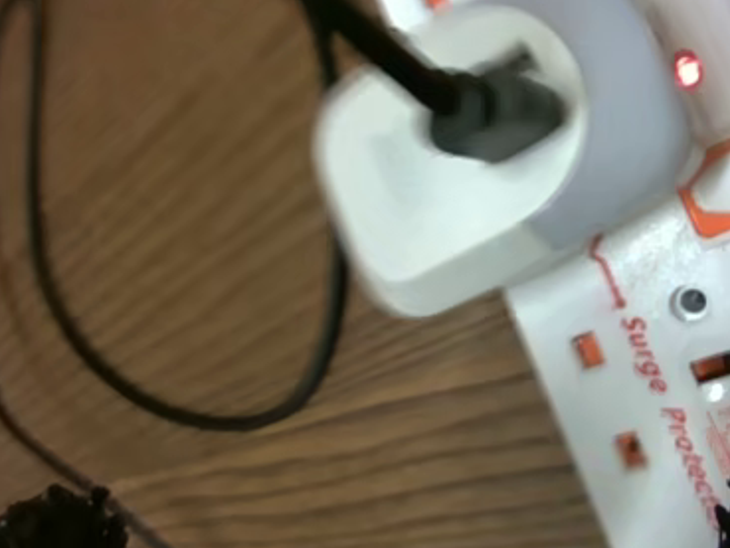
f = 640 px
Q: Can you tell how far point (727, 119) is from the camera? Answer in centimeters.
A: 11.5 centimeters
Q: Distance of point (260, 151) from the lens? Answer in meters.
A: 0.215 meters
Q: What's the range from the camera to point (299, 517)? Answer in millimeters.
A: 224 millimeters
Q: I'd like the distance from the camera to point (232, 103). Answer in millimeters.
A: 220 millimeters
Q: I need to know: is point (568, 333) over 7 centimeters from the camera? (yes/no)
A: yes
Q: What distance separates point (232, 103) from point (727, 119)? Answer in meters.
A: 0.156 meters
